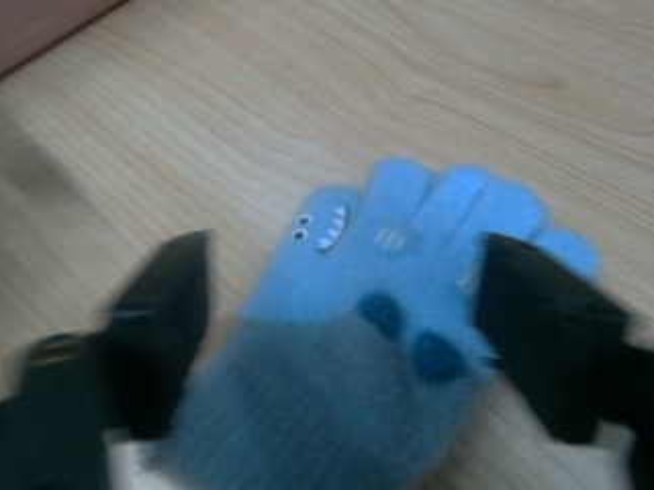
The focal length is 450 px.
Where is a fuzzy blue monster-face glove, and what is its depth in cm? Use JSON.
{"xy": [325, 405], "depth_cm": 11.4}
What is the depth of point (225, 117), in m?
0.197
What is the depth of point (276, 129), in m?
0.191
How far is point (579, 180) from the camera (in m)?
0.166
